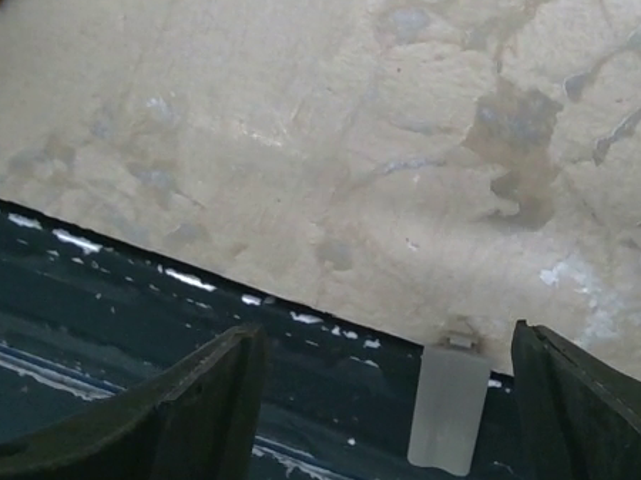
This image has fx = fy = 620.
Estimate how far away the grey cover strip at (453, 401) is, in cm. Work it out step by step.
Real span ≈ 2.4 cm
Opposite edges: (417, 395), (483, 406)
Span in pixels = √((483 - 417)² + (406 - 395)²) = 67 px
Distance from the camera = focal length × real span / span in pixels = 620 × 2.4 / 67 = 22.2 cm
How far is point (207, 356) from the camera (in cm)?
12.0
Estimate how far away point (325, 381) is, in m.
0.232
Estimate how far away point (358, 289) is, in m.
0.219
